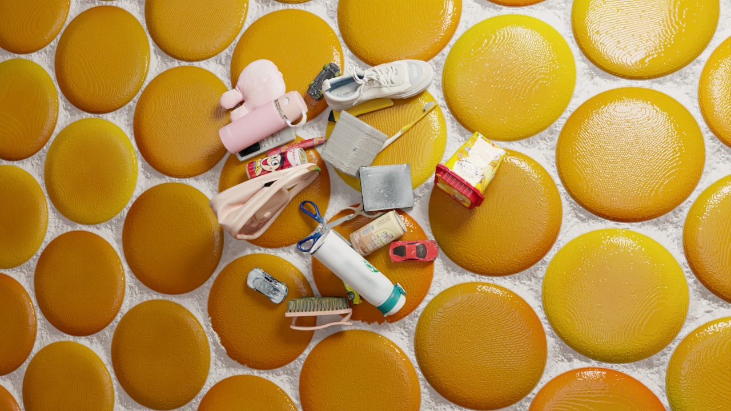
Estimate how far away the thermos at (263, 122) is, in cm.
116.8
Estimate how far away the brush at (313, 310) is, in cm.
115.7
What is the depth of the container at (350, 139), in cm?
112.7
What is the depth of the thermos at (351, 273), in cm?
110.7
